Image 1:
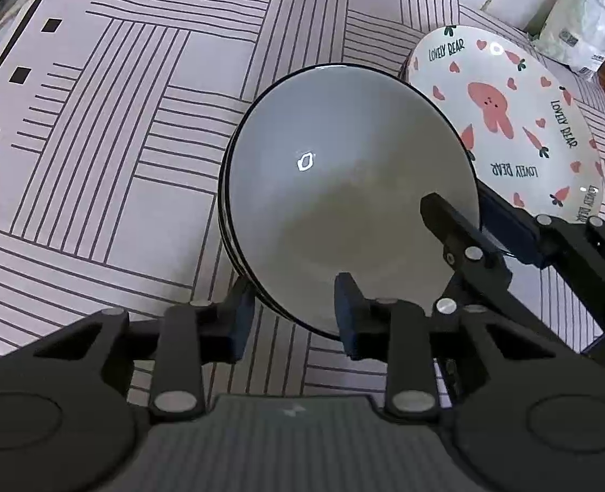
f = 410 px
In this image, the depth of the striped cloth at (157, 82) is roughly 10.4 inches.
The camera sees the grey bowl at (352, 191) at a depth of 6.8 inches.
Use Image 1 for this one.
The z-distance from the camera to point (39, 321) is 8.0 inches.
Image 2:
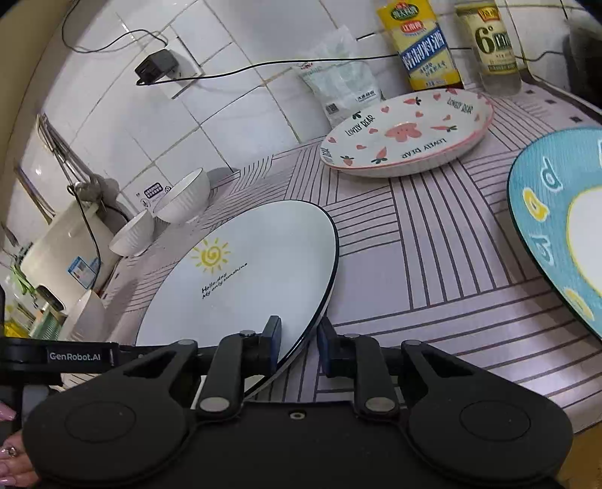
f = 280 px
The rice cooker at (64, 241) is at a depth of 18.3 inches.
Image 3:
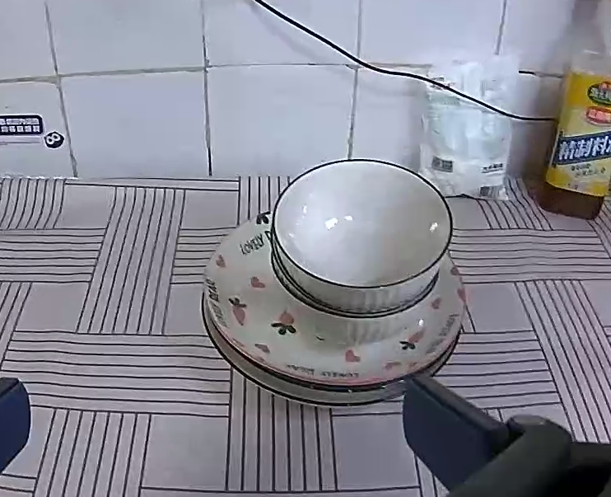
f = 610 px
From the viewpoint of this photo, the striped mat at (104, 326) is 18.9 inches away.
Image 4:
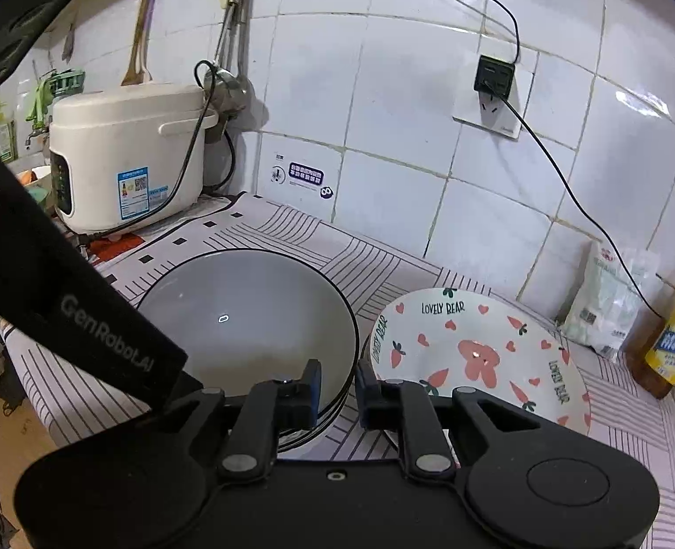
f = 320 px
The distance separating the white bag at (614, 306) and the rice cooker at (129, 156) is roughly 24.7 inches.
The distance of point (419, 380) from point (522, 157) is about 11.7 inches.
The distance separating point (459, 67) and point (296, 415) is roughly 16.2 inches.
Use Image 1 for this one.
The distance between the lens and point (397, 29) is 13.2 inches.
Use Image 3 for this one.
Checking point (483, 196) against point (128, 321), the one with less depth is point (128, 321).
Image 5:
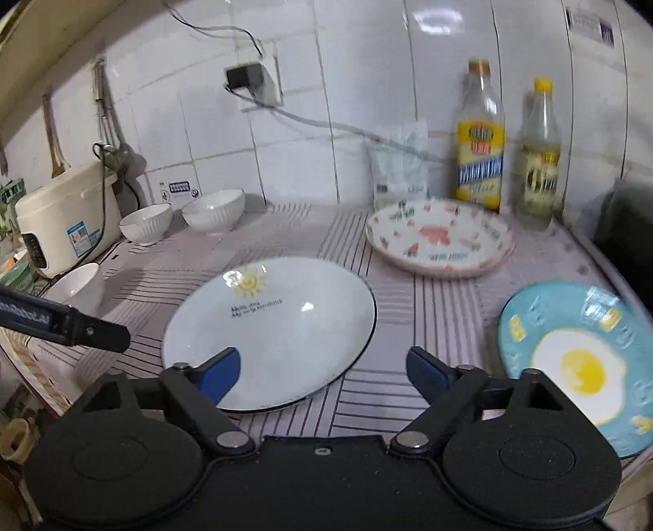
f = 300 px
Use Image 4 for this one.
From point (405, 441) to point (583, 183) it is 16.1 inches.
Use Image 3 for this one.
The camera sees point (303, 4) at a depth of 21.7 inches.
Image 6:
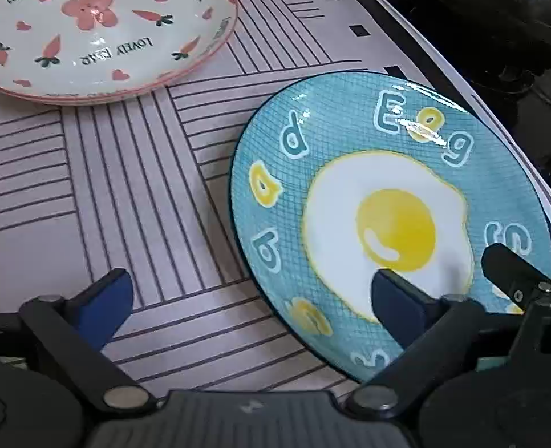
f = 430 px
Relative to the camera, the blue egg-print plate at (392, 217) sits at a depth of 9.4 inches.
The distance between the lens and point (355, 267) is 8.6 inches.
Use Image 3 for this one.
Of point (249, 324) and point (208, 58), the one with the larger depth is point (208, 58).
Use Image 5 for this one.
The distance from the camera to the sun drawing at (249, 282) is 13.6 inches.
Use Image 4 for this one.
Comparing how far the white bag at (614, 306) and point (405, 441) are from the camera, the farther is the white bag at (614, 306).
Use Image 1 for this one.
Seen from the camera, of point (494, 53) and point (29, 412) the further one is point (494, 53).
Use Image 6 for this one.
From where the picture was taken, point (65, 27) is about 10.4 inches away.
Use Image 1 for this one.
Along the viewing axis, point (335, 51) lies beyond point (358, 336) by 8.2 inches.
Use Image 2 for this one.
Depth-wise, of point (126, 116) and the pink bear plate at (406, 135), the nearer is the pink bear plate at (406, 135).
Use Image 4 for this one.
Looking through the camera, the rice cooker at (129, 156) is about 13.3 inches away.
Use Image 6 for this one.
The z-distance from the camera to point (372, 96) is 10.2 inches.
